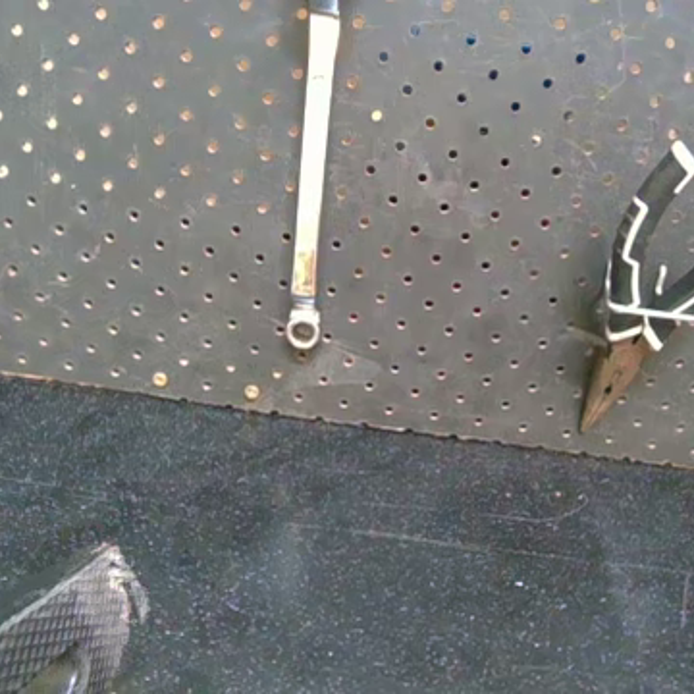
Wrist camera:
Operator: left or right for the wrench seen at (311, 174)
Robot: left
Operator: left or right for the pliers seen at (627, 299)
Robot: right
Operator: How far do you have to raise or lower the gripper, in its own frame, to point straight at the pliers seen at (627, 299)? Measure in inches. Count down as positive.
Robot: 1.4
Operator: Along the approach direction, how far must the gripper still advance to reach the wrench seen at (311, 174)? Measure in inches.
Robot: 9.2
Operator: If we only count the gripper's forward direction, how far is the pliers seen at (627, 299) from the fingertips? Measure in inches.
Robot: 8.2
